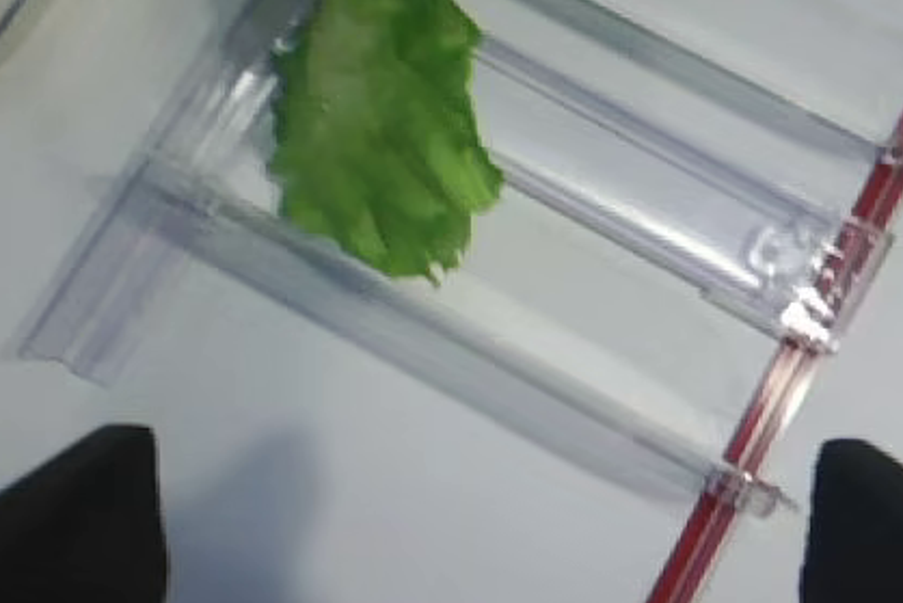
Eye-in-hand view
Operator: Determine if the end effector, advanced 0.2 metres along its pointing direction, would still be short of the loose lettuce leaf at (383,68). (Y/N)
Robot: N.
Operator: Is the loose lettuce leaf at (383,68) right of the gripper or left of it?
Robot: Left.
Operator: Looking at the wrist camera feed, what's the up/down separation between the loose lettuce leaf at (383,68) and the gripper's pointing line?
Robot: 0.027 metres up.
